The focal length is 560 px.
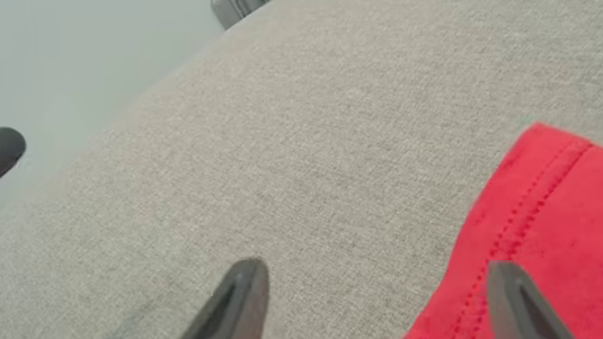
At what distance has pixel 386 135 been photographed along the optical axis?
0.278 m

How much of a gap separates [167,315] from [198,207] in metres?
0.071

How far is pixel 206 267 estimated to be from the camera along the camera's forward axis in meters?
0.266

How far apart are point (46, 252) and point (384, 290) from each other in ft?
0.776

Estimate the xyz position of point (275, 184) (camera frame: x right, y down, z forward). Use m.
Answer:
(-0.013, 0.008, 0.290)

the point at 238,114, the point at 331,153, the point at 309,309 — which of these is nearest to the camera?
the point at 309,309

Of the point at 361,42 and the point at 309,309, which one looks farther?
the point at 361,42

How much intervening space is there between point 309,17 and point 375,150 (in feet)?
0.735

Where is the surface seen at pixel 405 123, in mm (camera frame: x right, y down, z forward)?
(52, -23, 278)

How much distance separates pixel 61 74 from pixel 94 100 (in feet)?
0.174

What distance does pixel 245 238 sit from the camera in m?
0.268

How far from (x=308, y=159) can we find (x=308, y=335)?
11.0 cm

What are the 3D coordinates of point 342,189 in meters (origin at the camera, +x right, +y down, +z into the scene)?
(0.020, 0.010, 0.261)

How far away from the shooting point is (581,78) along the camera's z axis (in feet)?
0.815

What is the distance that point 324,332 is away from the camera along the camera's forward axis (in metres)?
0.203

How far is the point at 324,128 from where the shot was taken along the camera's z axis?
1.013ft

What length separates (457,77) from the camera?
0.291 meters

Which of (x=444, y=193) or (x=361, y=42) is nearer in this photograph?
(x=444, y=193)

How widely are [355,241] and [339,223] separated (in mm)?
15

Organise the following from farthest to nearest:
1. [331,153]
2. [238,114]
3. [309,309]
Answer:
[238,114] > [331,153] > [309,309]

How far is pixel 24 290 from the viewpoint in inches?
13.10

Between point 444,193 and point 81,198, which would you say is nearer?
point 444,193

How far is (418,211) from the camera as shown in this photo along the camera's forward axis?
0.746 feet
